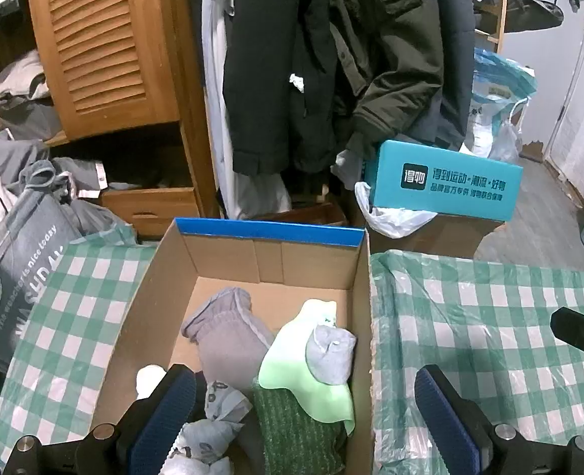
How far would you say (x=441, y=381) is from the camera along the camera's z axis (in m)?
0.08

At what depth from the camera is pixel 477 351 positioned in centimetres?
33.7

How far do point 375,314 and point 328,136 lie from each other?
39.3 centimetres

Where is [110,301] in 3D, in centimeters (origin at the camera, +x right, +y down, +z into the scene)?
(-27.9, 8.8, 40.7)

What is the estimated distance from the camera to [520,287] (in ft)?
1.30

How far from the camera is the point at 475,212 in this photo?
590 millimetres

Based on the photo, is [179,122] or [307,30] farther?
[179,122]

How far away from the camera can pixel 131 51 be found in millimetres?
541

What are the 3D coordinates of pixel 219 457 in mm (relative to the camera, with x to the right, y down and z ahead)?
(-68, 195, 221)

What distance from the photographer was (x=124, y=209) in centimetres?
88.5

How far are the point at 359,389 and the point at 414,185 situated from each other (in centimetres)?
44.3

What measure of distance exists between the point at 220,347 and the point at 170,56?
61.7cm

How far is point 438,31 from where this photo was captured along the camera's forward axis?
16.32 inches

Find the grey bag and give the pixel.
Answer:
(31, 265)

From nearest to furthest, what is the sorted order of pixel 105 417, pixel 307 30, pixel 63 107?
pixel 105 417 < pixel 307 30 < pixel 63 107

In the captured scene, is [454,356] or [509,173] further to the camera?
[509,173]

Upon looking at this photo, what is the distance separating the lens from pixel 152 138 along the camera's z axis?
1.00 metres

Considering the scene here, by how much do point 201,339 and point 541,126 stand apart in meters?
2.09

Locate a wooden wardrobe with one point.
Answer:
[104, 43]
